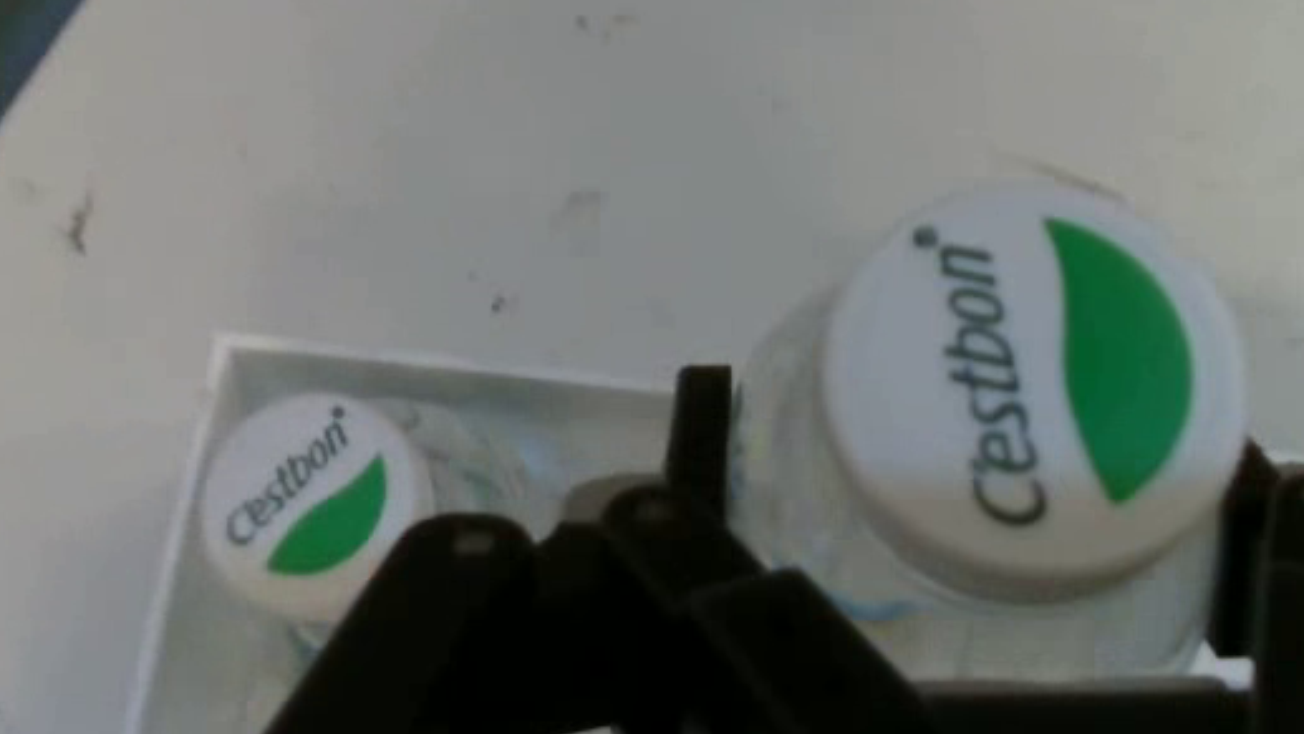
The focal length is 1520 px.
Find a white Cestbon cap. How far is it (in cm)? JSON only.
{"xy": [316, 480], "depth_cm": 21.8}
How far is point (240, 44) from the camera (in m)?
0.462
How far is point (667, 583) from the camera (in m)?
0.121
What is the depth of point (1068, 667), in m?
0.143
